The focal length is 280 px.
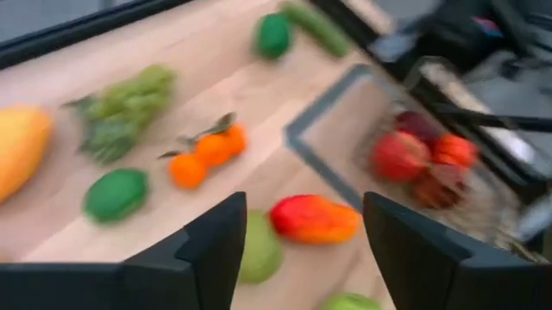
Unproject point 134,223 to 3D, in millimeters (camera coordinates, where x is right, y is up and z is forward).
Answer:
(-165, -75, 318)

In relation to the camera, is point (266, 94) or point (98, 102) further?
point (266, 94)

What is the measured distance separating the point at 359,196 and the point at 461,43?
34.1 centimetres

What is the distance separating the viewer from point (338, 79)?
54.0 cm

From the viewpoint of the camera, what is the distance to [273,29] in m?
0.452

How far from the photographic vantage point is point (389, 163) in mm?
425

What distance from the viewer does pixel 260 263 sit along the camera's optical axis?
28.2 centimetres

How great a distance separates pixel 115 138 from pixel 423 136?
0.453 m

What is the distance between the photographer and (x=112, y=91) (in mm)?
325

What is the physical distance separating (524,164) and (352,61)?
44.0 cm

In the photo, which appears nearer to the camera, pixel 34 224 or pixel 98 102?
pixel 34 224

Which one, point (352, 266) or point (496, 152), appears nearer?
point (352, 266)

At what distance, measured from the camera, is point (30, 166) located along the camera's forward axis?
28.1 centimetres

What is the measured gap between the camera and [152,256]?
6.0cm

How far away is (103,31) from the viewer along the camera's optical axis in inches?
15.83

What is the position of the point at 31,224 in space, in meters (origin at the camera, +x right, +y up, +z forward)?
(-0.254, -0.069, 0.285)

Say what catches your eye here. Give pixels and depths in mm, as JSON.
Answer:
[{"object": "pear", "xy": [258, 250], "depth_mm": 284}]

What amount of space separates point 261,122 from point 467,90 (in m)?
0.550
